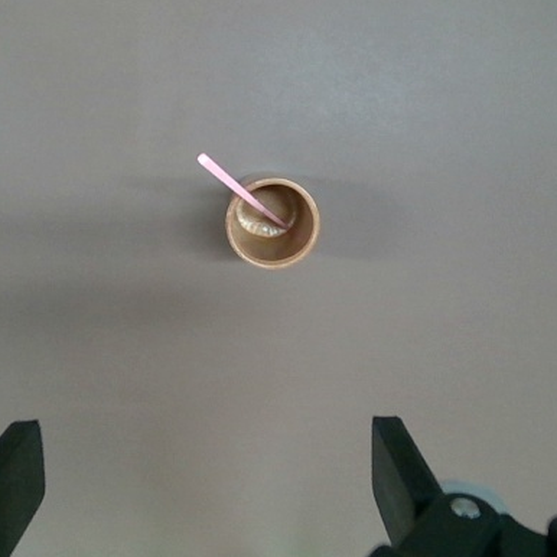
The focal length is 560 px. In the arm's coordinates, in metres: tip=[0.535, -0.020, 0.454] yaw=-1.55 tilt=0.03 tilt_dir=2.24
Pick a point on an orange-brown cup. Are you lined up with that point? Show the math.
Orange-brown cup: pixel (272, 230)
Spot straight below the gripper: (238, 236)
Gap right in the picture ~ 0.033 m
Gap up in the picture ~ -0.006 m
Picture right, in the arm's axes = (cos(yaw), sin(yaw)) = (cos(-1.55), sin(-1.55)) = (0.021, -1.000)
Picture up, in the arm's axes = (-sin(yaw), cos(yaw)) = (1.000, 0.021)
Move = gap right * picture right + gap up * picture up = 0.033 * (0.021, -1.000) + (-0.006) * (1.000, 0.021) = (-0.005, -0.033) m
Target = tip + move = (0.535, -0.020) + (-0.005, -0.033) = (0.530, -0.053) m
Length of the move = sqrt((-0.005)**2 + (-0.033)**2) = 0.033 m
Lined up (within 0.02 m)? 0.033 >= 0.02, so no
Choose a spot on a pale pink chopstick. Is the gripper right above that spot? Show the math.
Pale pink chopstick: pixel (241, 192)
Spot straight below the gripper: (238, 236)
Gap right in the picture ~ 0.003 m
Gap up in the picture ~ 0.043 m
Picture right, in the arm's axes = (cos(yaw), sin(yaw)) = (cos(-1.55), sin(-1.55)) = (0.021, -1.000)
Picture up, in the arm's axes = (-sin(yaw), cos(yaw)) = (1.000, 0.021)
Move = gap right * picture right + gap up * picture up = 0.003 * (0.021, -1.000) + 0.043 * (1.000, 0.021) = (0.043, -0.002) m
Target = tip + move = (0.535, -0.020) + (0.043, -0.002) = (0.578, -0.022) m
Length of the move = sqrt(0.043**2 + (-0.002)**2) = 0.043 m
Lined up (within 0.02 m)? 0.043 >= 0.02, so no
